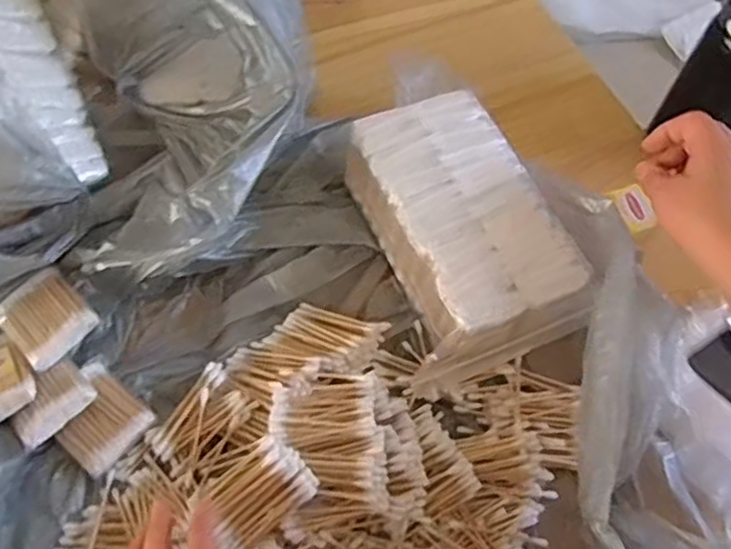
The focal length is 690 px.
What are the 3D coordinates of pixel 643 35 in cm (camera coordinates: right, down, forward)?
(33.3, -28.6, 81.9)

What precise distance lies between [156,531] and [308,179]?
31.9 centimetres

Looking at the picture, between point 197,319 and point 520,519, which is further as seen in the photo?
point 197,319

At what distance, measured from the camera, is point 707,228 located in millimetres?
471

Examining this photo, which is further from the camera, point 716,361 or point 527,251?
point 527,251

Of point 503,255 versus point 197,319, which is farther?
point 197,319

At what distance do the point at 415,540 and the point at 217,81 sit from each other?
0.407 metres

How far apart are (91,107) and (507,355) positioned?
41.4 centimetres

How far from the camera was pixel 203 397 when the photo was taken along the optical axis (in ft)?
1.659

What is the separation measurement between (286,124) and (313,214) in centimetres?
8.2

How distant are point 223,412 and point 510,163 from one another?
302mm

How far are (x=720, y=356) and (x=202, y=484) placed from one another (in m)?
0.349

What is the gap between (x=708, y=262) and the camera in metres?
0.468

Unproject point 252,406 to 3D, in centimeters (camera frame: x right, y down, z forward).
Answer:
(-8.3, 9.7, 50.2)

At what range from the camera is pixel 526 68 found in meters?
0.745

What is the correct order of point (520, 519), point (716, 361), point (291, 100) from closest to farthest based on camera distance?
point (716, 361) → point (520, 519) → point (291, 100)

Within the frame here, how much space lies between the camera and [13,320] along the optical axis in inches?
20.88

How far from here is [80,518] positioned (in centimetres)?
48.1

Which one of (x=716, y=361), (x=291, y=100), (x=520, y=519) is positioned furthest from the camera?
(x=291, y=100)

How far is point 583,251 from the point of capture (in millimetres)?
538

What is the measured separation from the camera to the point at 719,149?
0.483m

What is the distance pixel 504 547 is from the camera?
481 mm

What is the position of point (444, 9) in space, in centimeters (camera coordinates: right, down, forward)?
(9.2, -30.9, 80.0)
